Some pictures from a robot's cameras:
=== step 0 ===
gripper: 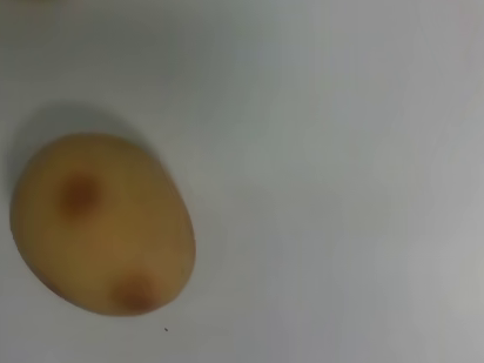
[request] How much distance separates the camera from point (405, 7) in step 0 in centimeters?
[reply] That's 29.7 centimeters.
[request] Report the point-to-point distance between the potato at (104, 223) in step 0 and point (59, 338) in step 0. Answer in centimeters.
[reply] Roughly 8.9 centimeters.
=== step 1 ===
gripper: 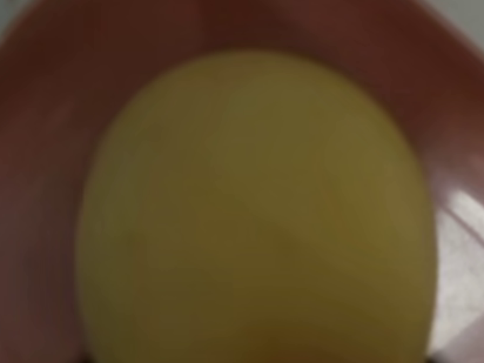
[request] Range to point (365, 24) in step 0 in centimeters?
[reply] 29.8 centimeters or so.
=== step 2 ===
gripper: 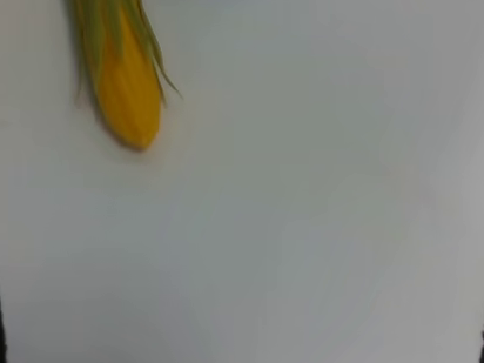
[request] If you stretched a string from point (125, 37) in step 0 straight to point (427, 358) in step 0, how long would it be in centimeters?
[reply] About 18.7 centimeters.
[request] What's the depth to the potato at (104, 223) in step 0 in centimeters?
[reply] The camera is 24.9 centimeters from the potato at (104, 223) in step 0.
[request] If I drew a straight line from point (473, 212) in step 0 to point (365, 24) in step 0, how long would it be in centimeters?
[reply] About 9.1 centimeters, straight-line.
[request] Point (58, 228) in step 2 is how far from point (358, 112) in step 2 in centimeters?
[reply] They're about 20.7 centimeters apart.
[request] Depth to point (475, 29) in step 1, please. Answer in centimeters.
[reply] The camera is 12.3 centimeters from point (475, 29) in step 1.
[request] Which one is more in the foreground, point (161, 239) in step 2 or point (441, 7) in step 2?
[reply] Point (161, 239) in step 2 sits closer.
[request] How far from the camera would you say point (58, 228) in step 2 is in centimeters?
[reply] Depth: 42.4 centimeters.
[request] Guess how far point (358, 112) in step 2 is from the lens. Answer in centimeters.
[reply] I'd say 47.7 centimeters.
